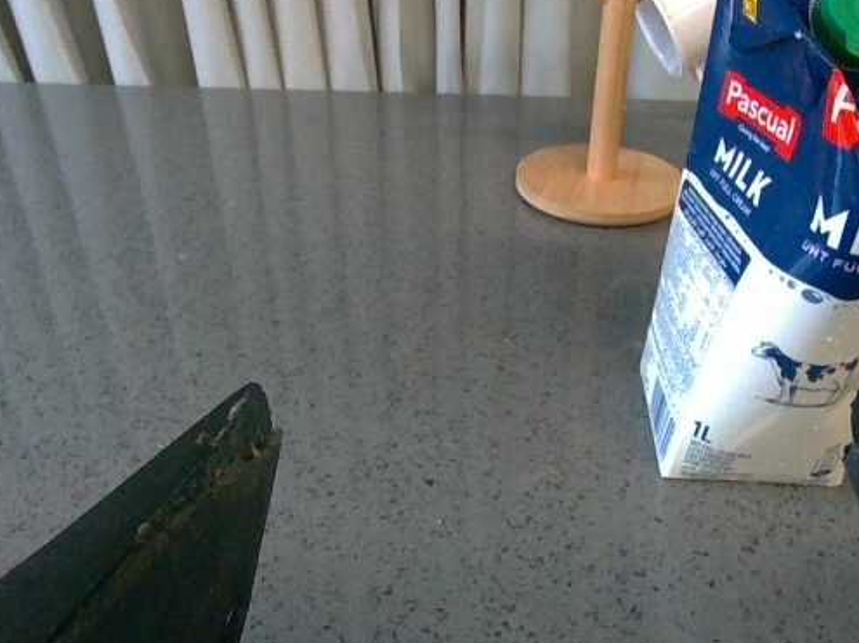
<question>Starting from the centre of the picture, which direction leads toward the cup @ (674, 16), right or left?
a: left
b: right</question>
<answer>b: right</answer>
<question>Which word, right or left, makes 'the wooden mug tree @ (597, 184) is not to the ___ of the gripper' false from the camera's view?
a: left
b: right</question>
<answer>b: right</answer>
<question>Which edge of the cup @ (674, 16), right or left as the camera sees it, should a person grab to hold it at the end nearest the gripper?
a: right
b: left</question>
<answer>b: left</answer>
